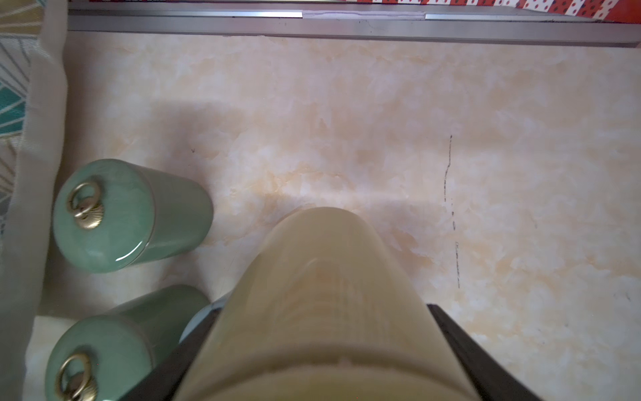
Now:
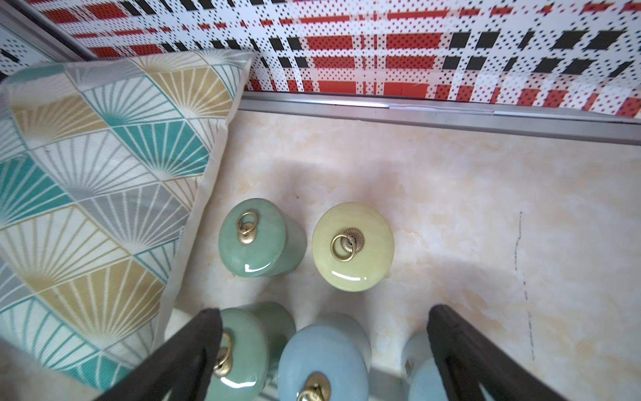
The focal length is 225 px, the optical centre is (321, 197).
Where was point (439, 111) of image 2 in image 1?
[363, 18]
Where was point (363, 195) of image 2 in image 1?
[277, 138]
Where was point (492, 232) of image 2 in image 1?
[421, 163]
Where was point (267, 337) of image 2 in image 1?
[148, 340]
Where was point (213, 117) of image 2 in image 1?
[9, 36]
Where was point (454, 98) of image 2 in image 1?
[380, 1]
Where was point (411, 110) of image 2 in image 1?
[329, 18]
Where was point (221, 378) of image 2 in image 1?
out of view
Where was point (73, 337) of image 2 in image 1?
out of view
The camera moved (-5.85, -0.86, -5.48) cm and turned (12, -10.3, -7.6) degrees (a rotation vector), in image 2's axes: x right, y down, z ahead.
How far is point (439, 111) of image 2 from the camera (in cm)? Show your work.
Match in image 1: (363, 18)
Lens distortion: small, but non-square pixels can throw off triangulation
Estimated depth ≈ 34.6 cm
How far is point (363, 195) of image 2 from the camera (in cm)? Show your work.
Match in image 1: (277, 138)
Lens distortion: small
Without the rotation = (277, 138) rotated by (-12, 10.3, 7.6) degrees = (323, 185)
Parallax in x = 323 − 363 = -40 px
Pixels from centre = 323 − 321 = 2 px
Depth = (focal length × move right − pixels from centre × move ahead) ÷ parallax = (225 × (-5.85) − 2 × (-5.48)) ÷ (-40) = (-1316.25 − (-10.96)) ÷ (-40) = -1305.29 ÷ (-40) = 32.6 cm
